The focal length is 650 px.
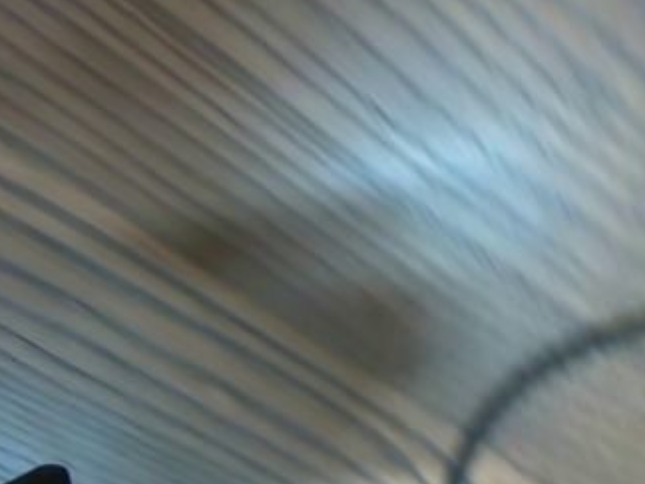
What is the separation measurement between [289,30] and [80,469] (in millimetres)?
108

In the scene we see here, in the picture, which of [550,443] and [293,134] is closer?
[293,134]

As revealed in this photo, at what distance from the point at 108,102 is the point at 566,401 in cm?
13.0

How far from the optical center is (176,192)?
143mm

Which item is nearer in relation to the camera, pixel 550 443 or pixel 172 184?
pixel 172 184

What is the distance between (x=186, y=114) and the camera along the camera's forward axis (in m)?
0.14

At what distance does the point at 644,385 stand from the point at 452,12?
0.11 metres

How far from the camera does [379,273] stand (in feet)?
0.50

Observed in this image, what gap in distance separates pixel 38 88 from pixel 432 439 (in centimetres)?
11.8

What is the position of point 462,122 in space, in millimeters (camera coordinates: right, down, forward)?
(32, -27, 147)

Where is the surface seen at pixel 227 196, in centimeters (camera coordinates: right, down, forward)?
(-2.0, -1.0, 14.4)

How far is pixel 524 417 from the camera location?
162 mm

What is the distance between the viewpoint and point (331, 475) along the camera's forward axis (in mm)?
159

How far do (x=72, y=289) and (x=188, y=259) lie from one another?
2.5cm

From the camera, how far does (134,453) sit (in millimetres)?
152

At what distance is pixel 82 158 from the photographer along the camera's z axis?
0.14 m

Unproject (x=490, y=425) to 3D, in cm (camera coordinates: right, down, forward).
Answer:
(4.4, 4.7, 16.1)

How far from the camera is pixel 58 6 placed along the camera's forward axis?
135 mm

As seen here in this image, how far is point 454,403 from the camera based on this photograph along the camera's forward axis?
0.16 metres

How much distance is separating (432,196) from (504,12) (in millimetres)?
44
